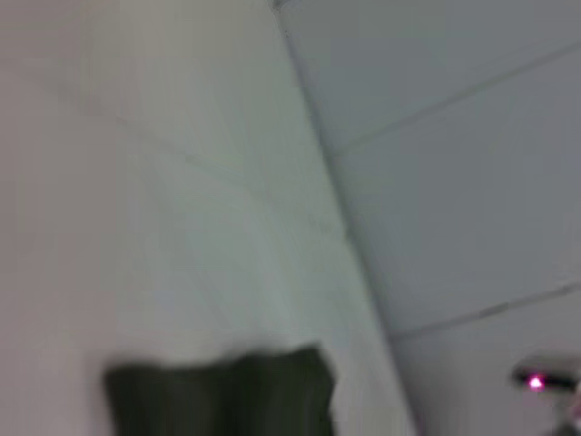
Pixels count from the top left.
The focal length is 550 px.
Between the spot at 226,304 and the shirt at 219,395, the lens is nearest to the shirt at 219,395.
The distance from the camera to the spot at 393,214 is 100.3 cm.
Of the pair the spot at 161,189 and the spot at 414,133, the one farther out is the spot at 414,133.
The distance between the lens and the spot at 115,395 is 36.4 cm.
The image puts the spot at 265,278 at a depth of 62.0 cm.
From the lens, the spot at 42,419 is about 31.3 cm away.
